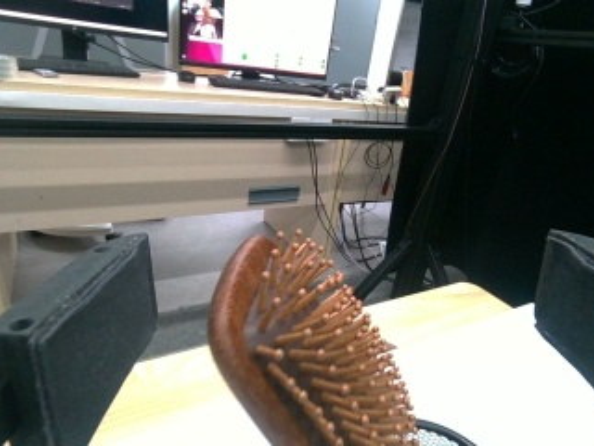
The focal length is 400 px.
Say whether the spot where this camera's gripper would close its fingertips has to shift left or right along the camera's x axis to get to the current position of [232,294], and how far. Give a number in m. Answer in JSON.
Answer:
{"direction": "left", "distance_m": 0.033}

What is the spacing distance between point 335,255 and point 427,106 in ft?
2.570

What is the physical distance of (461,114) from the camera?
1288 mm

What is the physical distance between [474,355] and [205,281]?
1.294 m

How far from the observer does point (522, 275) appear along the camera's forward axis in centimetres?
136.7

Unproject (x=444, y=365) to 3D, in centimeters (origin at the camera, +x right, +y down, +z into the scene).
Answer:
(15.5, 14.9, 41.8)

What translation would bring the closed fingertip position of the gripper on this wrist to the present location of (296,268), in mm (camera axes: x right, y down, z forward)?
(-12, 9, 35)

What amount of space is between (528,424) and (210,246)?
5.342 feet

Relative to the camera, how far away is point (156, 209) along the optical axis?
134.7cm

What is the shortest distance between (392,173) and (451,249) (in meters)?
0.415

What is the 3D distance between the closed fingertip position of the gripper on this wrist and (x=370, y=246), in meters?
1.918

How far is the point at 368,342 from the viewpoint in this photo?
152 mm

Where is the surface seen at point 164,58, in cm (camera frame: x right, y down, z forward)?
(-52.9, -65.6, 161.1)

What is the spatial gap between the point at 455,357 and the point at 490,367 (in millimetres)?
37

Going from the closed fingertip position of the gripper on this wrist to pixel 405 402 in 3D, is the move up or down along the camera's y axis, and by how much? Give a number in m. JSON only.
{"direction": "down", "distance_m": 0.066}

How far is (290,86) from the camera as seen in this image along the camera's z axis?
5.086 feet

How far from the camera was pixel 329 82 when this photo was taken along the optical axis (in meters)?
1.811

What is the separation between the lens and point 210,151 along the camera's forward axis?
133.4cm

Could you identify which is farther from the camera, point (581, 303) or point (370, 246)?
point (370, 246)

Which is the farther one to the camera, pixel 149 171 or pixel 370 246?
pixel 370 246

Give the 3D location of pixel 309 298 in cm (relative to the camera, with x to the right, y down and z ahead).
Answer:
(0.4, 2.6, 13.9)

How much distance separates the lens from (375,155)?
5.464 feet

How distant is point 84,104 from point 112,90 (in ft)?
0.331

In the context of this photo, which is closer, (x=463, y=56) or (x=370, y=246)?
(x=463, y=56)

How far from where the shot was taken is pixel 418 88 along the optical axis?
50.60 inches

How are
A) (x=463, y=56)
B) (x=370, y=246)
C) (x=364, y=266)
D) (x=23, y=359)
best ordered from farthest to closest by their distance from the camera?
(x=370, y=246) > (x=364, y=266) > (x=463, y=56) > (x=23, y=359)

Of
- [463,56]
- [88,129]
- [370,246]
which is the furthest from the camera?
[370,246]
